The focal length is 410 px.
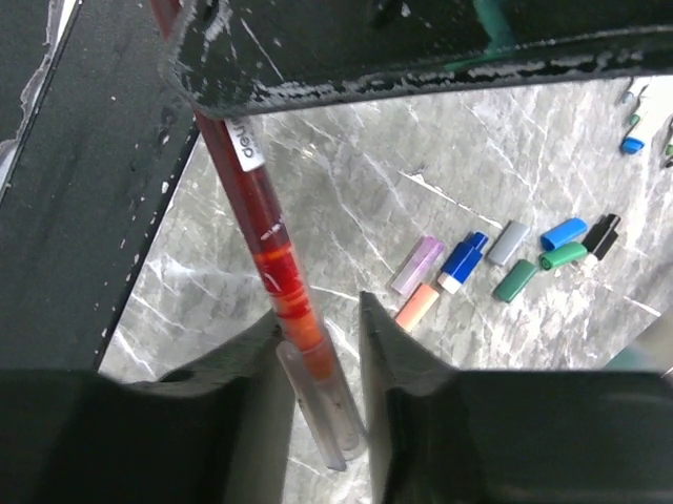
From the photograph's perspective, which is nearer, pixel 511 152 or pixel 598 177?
pixel 511 152

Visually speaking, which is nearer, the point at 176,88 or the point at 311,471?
the point at 176,88

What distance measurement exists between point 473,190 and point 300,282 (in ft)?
0.641

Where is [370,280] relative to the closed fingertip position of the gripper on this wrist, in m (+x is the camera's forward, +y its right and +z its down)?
(0.101, 0.021, 0.000)

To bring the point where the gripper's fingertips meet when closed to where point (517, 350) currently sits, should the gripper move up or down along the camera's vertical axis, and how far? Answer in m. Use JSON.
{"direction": "down", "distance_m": 0.056}

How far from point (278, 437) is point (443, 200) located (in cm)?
18.9

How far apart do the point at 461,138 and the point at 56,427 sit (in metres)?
0.248

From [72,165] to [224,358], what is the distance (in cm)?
15.2

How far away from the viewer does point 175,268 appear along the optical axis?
0.212 meters

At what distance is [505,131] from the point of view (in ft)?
0.837

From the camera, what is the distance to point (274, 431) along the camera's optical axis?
3.64 inches

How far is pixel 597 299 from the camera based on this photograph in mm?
317

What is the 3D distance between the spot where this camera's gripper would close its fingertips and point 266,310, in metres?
0.094

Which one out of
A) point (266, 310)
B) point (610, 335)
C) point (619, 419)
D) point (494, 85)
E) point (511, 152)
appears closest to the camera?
point (619, 419)

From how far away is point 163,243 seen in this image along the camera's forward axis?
0.207m

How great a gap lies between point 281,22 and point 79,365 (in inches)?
8.42

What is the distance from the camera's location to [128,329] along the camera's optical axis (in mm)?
212

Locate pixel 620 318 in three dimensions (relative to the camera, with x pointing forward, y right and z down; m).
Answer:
(0.331, 0.224, 0.056)

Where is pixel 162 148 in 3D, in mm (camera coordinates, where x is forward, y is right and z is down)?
(196, -87, -48)

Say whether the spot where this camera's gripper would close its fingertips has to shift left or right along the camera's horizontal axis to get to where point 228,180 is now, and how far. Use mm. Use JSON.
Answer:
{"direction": "left", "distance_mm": 17}

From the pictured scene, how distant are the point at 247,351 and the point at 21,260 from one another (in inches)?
6.32

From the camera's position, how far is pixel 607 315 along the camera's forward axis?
0.325 m

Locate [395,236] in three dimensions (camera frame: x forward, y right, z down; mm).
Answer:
(248, 31, -8)

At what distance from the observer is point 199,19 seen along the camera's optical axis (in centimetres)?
6.1

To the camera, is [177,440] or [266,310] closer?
[177,440]

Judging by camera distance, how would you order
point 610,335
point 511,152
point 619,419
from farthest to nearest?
point 610,335 → point 511,152 → point 619,419

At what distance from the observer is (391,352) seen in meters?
0.089
